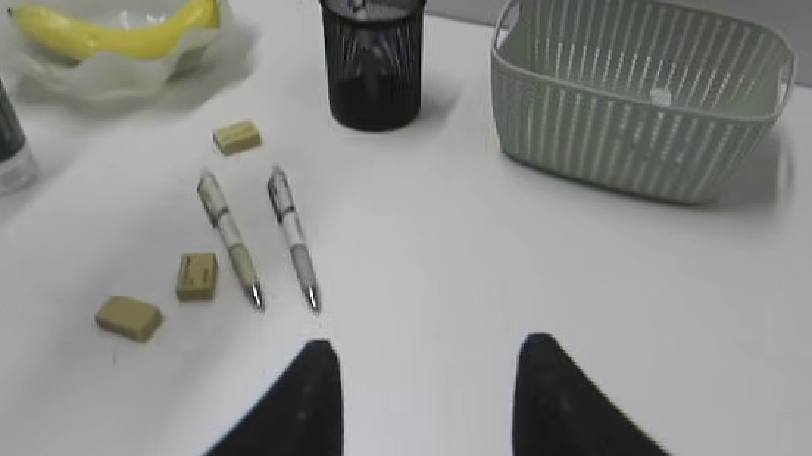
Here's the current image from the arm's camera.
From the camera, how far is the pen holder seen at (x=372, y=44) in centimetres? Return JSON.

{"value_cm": 53.3}

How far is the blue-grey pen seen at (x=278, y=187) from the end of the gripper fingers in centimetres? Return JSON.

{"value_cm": 41.7}

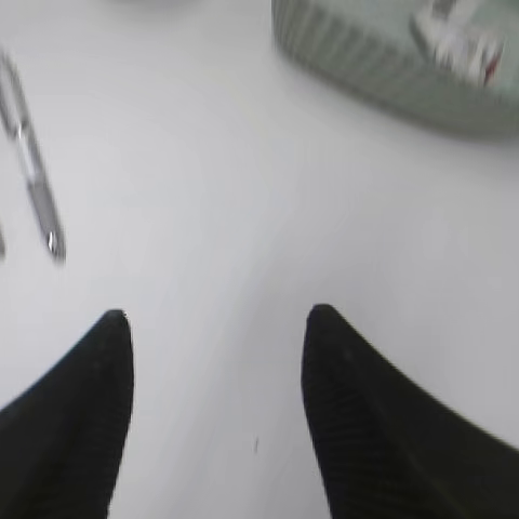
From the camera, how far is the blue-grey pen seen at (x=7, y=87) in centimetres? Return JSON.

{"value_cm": 32.5}

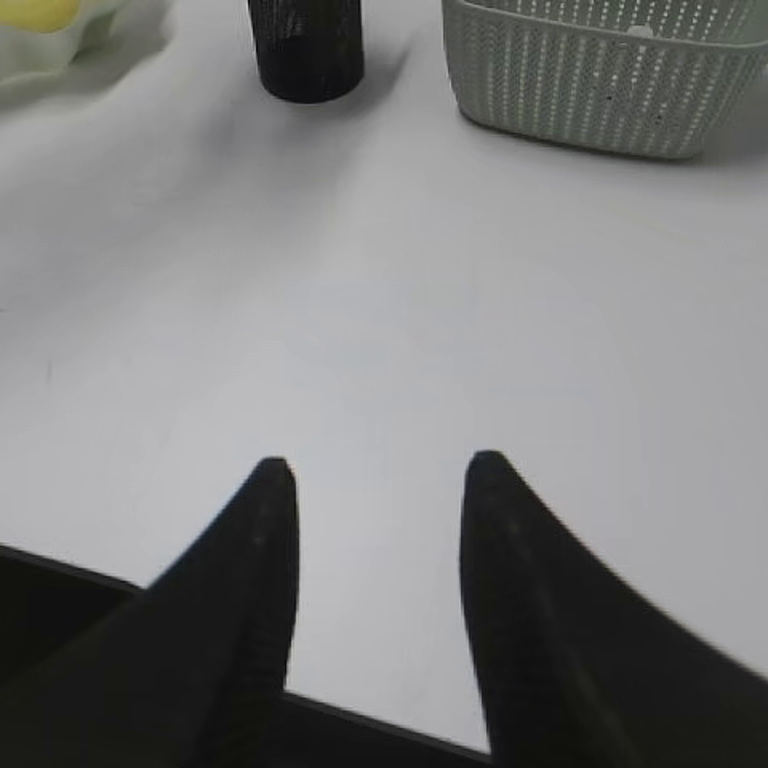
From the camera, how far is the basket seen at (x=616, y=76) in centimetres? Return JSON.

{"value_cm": 45.6}

